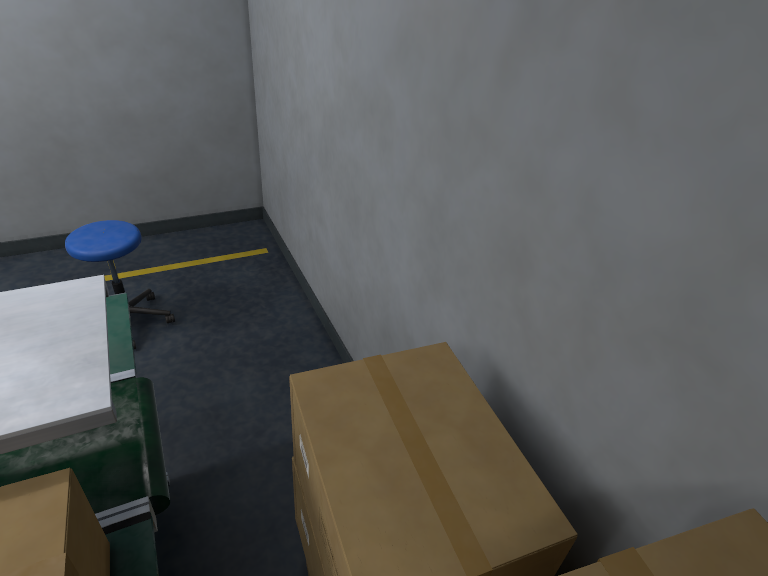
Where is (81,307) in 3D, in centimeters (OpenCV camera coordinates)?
(-69.8, 4.5, 114.2)

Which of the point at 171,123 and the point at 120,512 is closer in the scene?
the point at 120,512

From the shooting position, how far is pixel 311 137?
238.0 cm

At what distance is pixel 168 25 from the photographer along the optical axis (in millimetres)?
2836

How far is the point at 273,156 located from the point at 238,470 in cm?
192.9

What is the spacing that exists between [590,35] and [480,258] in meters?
0.583

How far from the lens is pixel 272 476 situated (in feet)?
6.716

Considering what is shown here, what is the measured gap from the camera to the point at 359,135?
1.863 meters

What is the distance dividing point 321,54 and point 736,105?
67.26 inches

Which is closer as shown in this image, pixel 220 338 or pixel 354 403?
pixel 354 403

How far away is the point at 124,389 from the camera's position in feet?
4.643

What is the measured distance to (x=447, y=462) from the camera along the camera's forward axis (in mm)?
1016

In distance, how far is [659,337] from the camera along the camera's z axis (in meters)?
0.869

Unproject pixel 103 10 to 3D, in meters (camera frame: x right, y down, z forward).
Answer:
(-1.515, -1.499, 2.671)

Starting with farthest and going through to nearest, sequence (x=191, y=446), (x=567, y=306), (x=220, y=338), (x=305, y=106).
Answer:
(x=220, y=338) → (x=305, y=106) → (x=191, y=446) → (x=567, y=306)

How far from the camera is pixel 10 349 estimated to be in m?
1.020

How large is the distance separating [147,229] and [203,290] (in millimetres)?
808

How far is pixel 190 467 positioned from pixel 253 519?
0.369 metres

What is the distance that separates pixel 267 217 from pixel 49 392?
278.9 cm

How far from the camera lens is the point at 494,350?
1.340 meters

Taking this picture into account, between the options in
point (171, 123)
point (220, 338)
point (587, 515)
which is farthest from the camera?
point (171, 123)

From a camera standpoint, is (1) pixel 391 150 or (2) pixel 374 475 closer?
(2) pixel 374 475

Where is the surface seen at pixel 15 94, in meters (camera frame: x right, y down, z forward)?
(-2.020, -1.060, 2.710)
